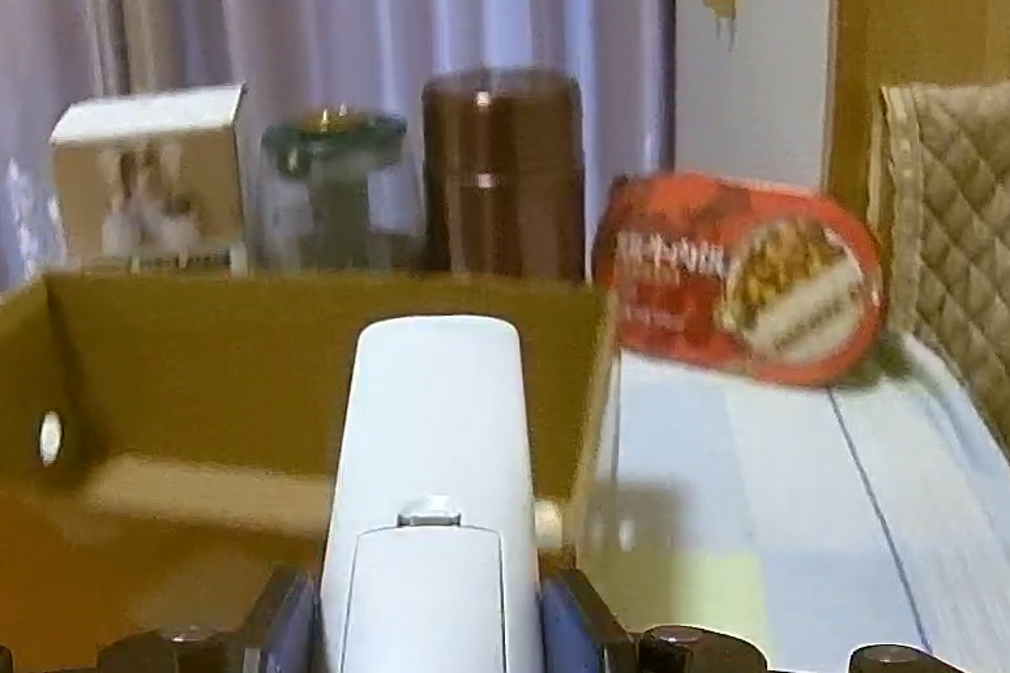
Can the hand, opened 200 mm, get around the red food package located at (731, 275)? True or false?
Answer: true
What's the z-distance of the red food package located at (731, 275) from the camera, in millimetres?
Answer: 630 mm
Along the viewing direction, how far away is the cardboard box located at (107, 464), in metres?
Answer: 0.588 m
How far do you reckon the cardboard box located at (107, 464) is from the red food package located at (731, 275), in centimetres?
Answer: 42.3 cm
